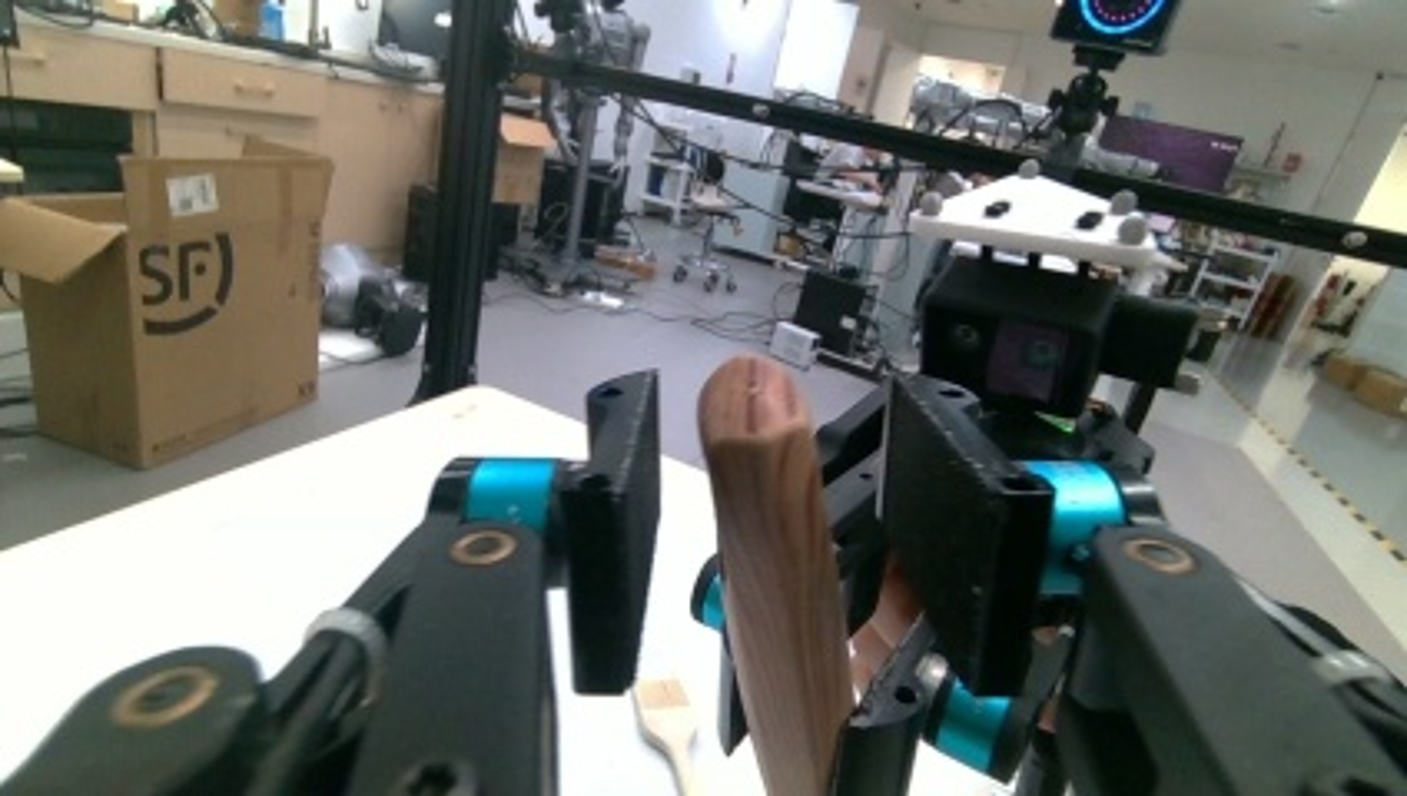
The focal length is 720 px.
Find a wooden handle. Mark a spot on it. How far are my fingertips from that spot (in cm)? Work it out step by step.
Where the fingertips would meet: at (770, 437), depth ≈ 11.2 cm
Wooden handle: at (774, 582), depth ≈ 9.4 cm
Forward = object depth - fingertip depth = 9.4 - 11.2 = -1.8 cm
Right of the fingertips ≈ -0.1 cm
Down from the fingertips ≈ 1.8 cm
Distance = √(forward² + right² + down²) = √((-1.8)² + (-0.1)² + 1.8²) = 2.5 cm
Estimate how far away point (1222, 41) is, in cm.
502.7
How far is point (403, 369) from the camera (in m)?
2.270
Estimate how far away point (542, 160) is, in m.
3.570
